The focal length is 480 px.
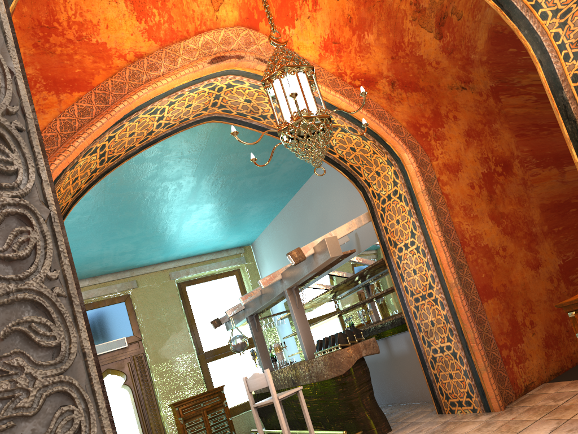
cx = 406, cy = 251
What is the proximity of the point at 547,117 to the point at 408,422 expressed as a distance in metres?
5.04

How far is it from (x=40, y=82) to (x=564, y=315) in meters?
6.19

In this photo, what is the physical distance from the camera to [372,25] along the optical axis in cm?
581

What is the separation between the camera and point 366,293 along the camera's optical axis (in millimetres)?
8225

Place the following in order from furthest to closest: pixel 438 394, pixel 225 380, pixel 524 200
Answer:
1. pixel 225 380
2. pixel 524 200
3. pixel 438 394

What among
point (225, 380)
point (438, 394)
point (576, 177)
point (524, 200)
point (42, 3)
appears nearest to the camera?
point (42, 3)

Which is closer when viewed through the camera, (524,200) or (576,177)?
(524,200)

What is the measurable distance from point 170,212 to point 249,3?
15.3 ft

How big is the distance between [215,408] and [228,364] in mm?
1226

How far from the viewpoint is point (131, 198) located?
7.29 m

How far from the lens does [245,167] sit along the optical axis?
25.2 ft

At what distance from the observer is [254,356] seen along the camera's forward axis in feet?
59.8

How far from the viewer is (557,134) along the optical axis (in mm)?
7638

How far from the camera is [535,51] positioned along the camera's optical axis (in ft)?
13.4

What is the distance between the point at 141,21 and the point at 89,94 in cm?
84

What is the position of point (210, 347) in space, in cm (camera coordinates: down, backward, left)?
(228, -1145, 458)

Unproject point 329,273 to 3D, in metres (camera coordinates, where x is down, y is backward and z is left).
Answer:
(0.42, -9.17, 1.42)

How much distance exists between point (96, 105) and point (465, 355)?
4.47 metres

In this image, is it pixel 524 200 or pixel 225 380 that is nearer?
pixel 524 200

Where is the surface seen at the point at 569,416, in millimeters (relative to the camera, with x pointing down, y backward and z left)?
(1502, -4389, -1526)

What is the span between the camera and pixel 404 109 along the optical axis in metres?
6.03

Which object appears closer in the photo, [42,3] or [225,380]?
[42,3]

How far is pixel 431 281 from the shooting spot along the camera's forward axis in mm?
5875
